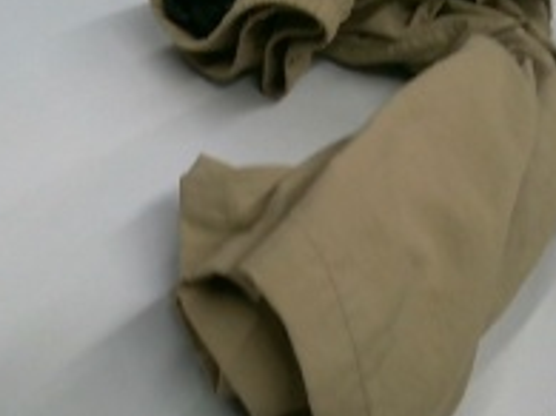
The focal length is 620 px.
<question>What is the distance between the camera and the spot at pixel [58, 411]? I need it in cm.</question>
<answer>19.6 cm.</answer>
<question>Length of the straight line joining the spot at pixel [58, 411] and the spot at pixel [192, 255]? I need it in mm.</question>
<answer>72 mm.</answer>
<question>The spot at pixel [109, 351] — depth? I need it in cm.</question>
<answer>21.7 cm.</answer>
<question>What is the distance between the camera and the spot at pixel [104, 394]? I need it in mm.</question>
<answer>204 mm.</answer>
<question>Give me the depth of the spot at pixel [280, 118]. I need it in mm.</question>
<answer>339 mm.</answer>
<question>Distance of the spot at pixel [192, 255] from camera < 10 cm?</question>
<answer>No.</answer>
